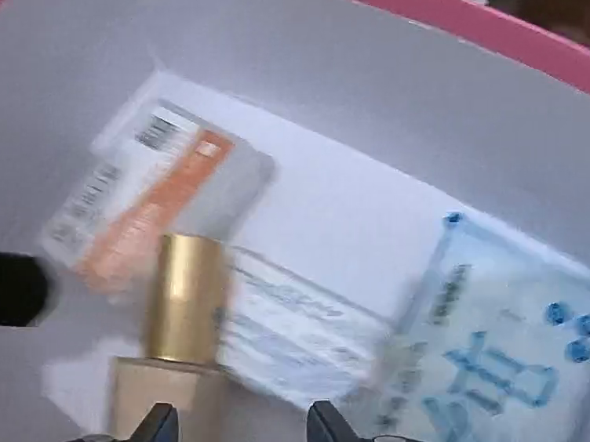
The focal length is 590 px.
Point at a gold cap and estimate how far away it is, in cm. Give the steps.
Pixel: (191, 282)
Edge pixels: (178, 361), (196, 237)
Size in the image = √((196 - 178)² + (361 - 237)²) = 125 px
Physical size ≈ 4.3 cm
Depth = focal length × physical size / size in the image = 590 × 4.3 / 125 = 20.3 cm
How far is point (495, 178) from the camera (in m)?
0.187
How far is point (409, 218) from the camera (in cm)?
22.2
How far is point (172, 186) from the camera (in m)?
0.221
